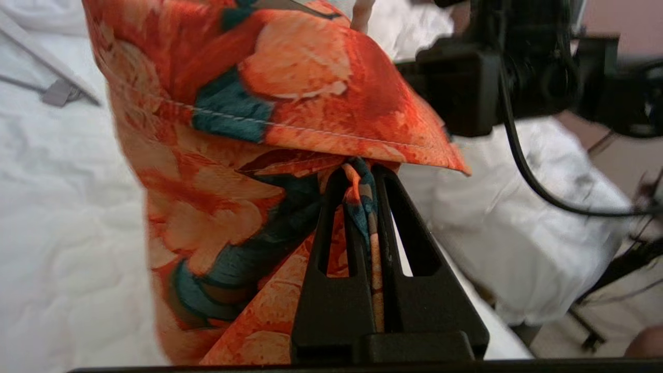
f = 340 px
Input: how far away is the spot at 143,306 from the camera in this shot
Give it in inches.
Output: 15.7
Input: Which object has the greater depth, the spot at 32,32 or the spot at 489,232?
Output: spot at 489,232
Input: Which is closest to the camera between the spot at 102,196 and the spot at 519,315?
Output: spot at 102,196
